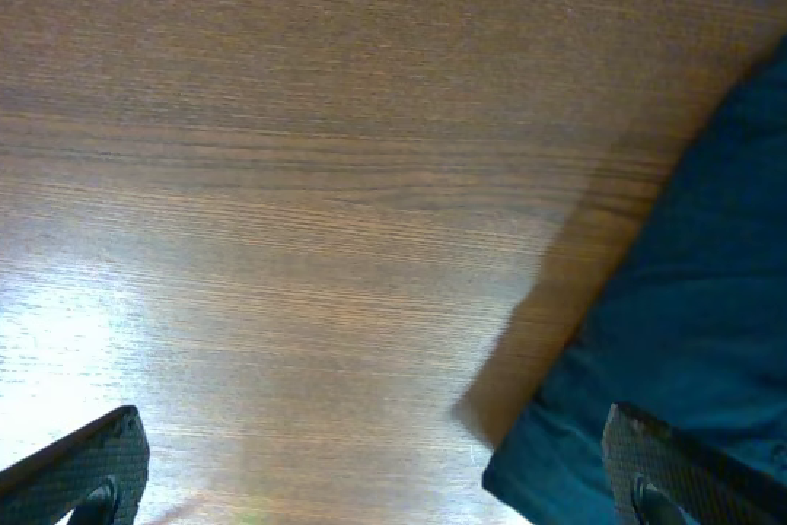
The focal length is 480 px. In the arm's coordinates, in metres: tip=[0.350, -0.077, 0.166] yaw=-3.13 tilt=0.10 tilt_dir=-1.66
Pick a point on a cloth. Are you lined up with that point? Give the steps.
Cloth: at (709, 341)
Going straight down, the gripper lands at: (373, 212)
Error right in the picture ≈ 0.159 m
Error up in the picture ≈ -0.047 m
Picture right, in the arm's axes = (cos(yaw), sin(yaw)) = (cos(-3.13), sin(-3.13)) = (-1.000, -0.012)
Picture up, in the arm's axes = (-sin(yaw), cos(yaw)) = (0.012, -1.000)
Move = error right · picture right + error up · picture up = 0.159 · (-1.000, -0.012) + (-0.047) · (0.012, -1.000) = (-0.160, 0.045) m
Target = tip + move = (0.350, -0.077) + (-0.160, 0.045) = (0.190, -0.032) m
Length of the move = √((-0.160)² + 0.045²) = 0.166 m
Lined up (within 0.02 m)? 0.166 ≥ 0.02, so no
